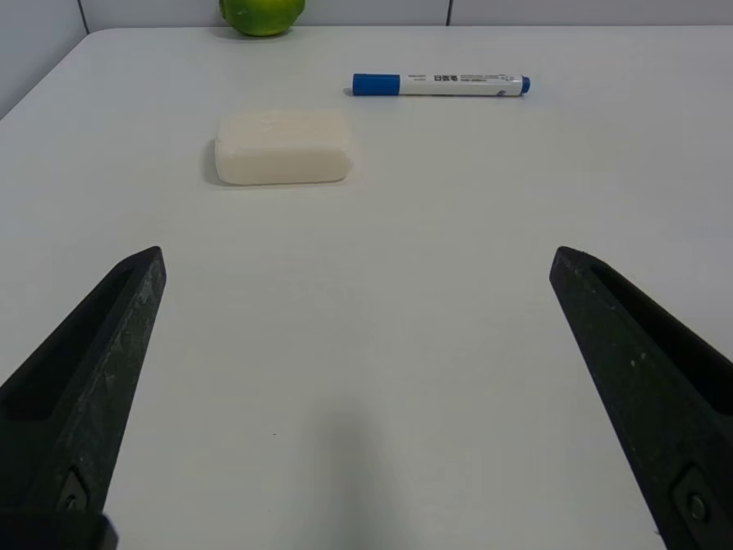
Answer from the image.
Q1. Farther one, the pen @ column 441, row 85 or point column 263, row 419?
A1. The pen @ column 441, row 85

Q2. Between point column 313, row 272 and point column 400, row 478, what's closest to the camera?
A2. Point column 400, row 478

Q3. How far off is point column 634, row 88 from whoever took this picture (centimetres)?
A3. 47.6 centimetres

